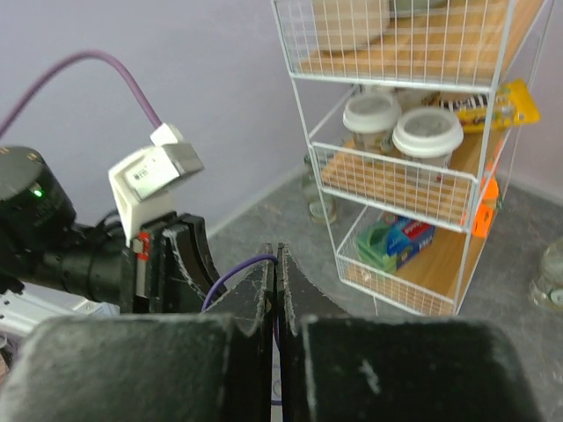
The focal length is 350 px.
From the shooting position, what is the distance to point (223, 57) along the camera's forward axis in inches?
27.21

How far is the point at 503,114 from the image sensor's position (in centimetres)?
44.2

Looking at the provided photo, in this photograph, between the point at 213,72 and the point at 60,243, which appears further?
the point at 213,72

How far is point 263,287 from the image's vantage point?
0.097m

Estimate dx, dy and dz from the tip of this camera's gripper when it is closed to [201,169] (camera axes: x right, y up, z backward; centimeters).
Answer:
(-5.4, 4.9, -10.0)

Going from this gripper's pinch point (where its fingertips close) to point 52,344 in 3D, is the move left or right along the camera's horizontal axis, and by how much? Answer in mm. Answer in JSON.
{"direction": "left", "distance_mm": 20}

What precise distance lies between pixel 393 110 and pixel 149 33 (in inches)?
17.65

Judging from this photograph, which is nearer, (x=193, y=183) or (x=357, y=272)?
(x=357, y=272)

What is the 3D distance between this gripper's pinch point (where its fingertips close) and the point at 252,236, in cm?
62.8

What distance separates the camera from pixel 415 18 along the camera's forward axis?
36.5 centimetres

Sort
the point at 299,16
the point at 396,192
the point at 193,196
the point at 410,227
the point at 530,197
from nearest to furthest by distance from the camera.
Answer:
1. the point at 299,16
2. the point at 396,192
3. the point at 410,227
4. the point at 530,197
5. the point at 193,196

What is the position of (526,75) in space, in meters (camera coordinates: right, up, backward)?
(0.411, 0.228, -0.567)

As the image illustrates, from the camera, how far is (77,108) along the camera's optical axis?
584 millimetres

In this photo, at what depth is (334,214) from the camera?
72.9 cm

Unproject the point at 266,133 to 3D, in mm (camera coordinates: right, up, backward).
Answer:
(-34, 192, -845)

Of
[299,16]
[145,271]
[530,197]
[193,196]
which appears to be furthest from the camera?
[193,196]

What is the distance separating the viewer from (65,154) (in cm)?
60.6

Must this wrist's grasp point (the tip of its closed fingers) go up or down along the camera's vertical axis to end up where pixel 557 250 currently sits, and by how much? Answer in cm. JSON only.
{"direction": "down", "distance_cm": 3.4}

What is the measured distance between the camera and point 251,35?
70.2 centimetres

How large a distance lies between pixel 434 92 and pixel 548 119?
0.981ft

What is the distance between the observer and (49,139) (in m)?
0.581

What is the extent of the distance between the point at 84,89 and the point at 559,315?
0.837 m

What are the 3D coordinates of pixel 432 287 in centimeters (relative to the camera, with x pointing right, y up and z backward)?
(25.7, -12.7, -57.6)

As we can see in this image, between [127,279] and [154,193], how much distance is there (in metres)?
0.063

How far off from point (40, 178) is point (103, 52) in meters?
0.412

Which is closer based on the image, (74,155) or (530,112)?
(530,112)

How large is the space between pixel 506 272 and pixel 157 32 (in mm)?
731
